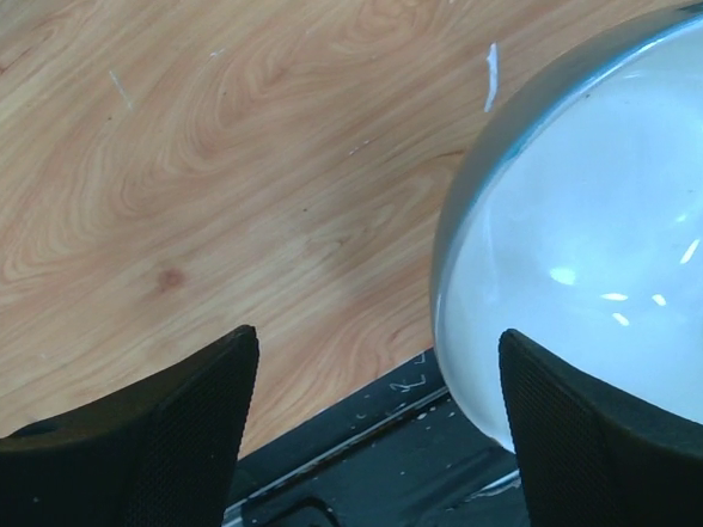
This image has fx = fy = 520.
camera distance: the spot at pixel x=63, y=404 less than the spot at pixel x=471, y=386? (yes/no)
No.

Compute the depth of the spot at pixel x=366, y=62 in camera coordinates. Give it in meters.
I'd say 0.268 m.

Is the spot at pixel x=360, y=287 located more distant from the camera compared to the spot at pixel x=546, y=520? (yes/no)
Yes.

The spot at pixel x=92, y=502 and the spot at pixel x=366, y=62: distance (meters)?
Somewhere around 0.246 m.

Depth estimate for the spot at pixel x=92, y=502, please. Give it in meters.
Close to 0.066 m.

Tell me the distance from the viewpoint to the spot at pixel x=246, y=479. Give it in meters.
About 0.332 m.

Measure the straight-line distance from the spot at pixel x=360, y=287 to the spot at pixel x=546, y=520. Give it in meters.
I'd say 0.199 m.

